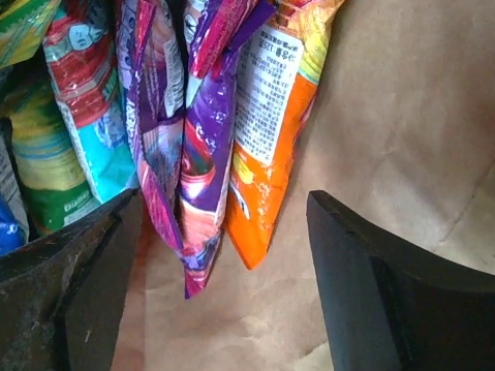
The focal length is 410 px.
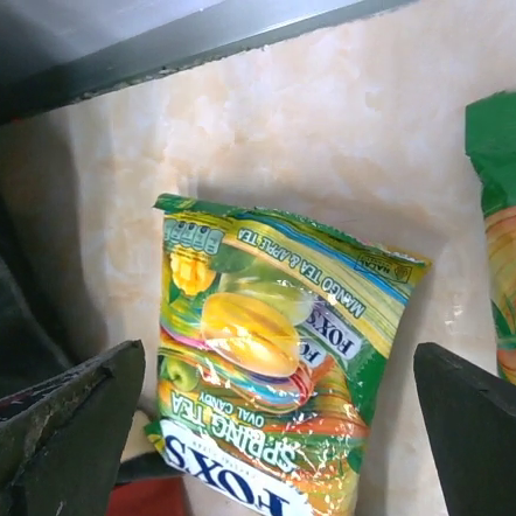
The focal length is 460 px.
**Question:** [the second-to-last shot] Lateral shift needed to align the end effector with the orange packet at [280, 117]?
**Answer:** 0.9 inches to the right

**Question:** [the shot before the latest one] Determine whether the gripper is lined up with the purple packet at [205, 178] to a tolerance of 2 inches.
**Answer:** yes

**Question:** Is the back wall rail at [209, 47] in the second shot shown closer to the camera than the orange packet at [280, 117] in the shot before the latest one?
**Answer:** no

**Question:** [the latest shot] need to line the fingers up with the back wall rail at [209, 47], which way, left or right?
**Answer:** left

